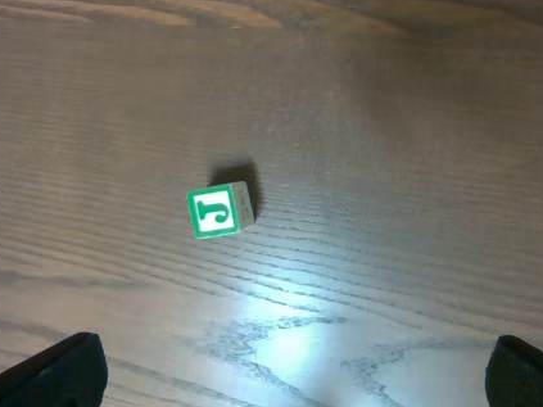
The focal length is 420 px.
Operator: Tell me the sideways offset of the green block at (221, 213) relative to the end effector.
Robot: 4.1 centimetres left
Operator: how far do I still have to push forward to be even with the green block at (221, 213)
Robot: approx. 15.0 centimetres
